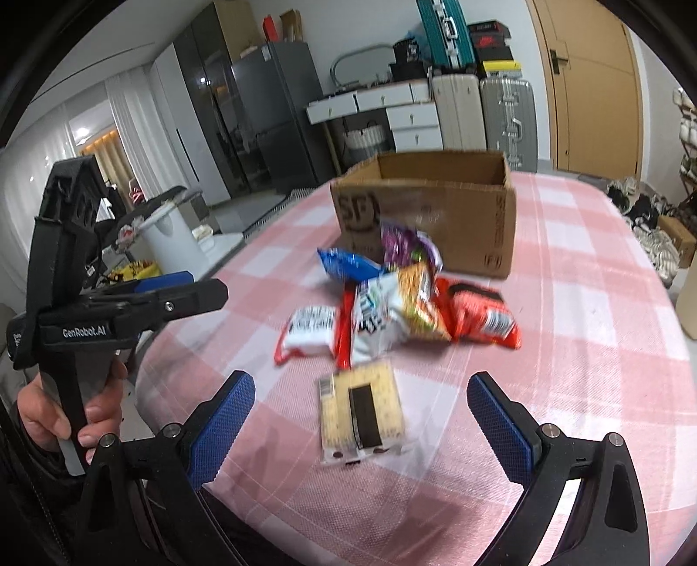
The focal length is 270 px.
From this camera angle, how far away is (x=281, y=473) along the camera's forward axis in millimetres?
177

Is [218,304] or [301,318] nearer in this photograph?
[218,304]

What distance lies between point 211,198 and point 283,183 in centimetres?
144.3

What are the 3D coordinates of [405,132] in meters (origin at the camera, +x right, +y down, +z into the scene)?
(0.334, -1.285, 1.723)

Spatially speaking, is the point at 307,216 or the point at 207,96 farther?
the point at 207,96

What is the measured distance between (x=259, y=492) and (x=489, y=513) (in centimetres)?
17.5

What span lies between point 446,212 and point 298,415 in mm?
244

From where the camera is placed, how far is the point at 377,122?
1865mm

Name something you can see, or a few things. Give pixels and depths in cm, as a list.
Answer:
- cardboard box [440,209]: 25.9 cm

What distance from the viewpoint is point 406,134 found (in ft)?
5.686

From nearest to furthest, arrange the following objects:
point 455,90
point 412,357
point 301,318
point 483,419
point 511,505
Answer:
1. point 483,419
2. point 511,505
3. point 412,357
4. point 301,318
5. point 455,90

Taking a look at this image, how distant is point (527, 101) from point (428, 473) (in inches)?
80.37

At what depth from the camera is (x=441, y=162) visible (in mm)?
364

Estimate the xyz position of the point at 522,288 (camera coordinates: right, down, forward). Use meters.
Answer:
(0.182, -0.015, 0.265)

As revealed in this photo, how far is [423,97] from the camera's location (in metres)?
1.478

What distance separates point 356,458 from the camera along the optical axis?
0.177 m

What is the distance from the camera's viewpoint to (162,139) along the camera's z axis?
239.7cm

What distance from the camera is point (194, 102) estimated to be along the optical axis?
2.062 m
